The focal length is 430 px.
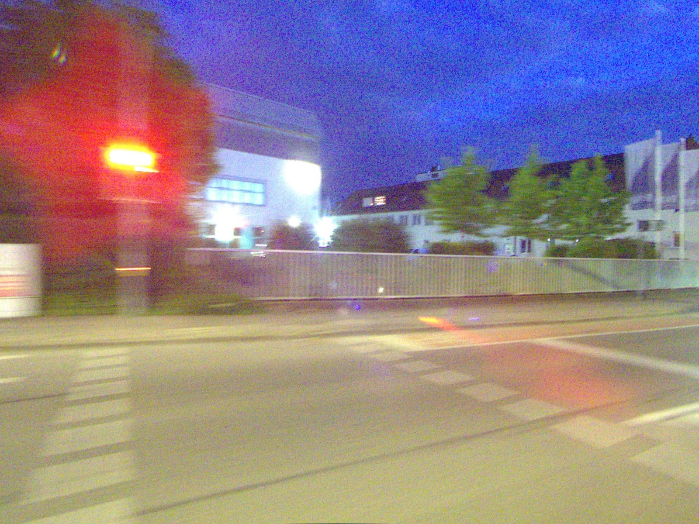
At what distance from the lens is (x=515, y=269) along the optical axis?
50.3ft

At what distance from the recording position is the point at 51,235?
9251 millimetres

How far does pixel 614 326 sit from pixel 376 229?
636 cm

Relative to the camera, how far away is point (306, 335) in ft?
27.6

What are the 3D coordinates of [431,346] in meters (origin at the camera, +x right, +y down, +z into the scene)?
(1.45, 1.45, 7.68)

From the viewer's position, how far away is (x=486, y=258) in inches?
547

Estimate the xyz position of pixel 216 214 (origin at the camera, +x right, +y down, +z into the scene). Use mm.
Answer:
(-9997, -3422, 32063)

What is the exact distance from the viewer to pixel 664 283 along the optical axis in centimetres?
1882

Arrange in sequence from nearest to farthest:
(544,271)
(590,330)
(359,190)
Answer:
(590,330)
(544,271)
(359,190)

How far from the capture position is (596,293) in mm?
16077

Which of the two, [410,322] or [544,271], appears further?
[544,271]

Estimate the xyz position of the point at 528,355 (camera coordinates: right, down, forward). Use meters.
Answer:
(2.93, 1.48, 7.09)

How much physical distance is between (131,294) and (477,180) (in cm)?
1113

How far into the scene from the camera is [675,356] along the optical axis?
7261mm

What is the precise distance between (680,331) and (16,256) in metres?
14.6

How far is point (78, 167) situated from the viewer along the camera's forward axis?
38.3 ft

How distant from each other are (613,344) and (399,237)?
24.2 ft

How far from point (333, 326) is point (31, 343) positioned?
5.22 meters

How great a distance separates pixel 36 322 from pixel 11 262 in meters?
1.45

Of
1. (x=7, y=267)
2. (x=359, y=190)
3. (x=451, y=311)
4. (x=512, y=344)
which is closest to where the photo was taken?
(x=512, y=344)

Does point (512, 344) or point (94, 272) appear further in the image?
point (94, 272)

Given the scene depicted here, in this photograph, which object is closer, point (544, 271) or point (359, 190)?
point (544, 271)

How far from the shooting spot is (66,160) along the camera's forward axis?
37.7ft
